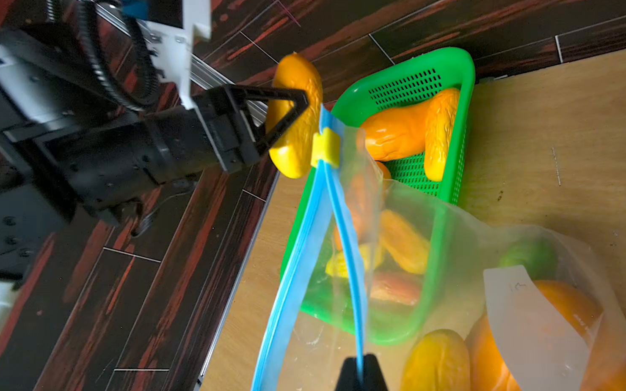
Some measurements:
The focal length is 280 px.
[request] From the camera's point of view, is the point at (594, 216) more than 4 inches away?
[reply] Yes.
[request] How much distance separates the camera from the held mango located at (297, 128)?
[reply] 11.4 inches.
[request] please estimate depth for the point at (405, 159)
[reply] 18.8 inches.
[request] How far is the point at (393, 378) from me, looking through this camera?
[reply] 8.1 inches.
[request] Which is more close to camera, the point at (238, 4) or the point at (195, 34)?
[reply] The point at (195, 34).
[request] Quick one: depth of the point at (401, 79)?
[reply] 17.5 inches.
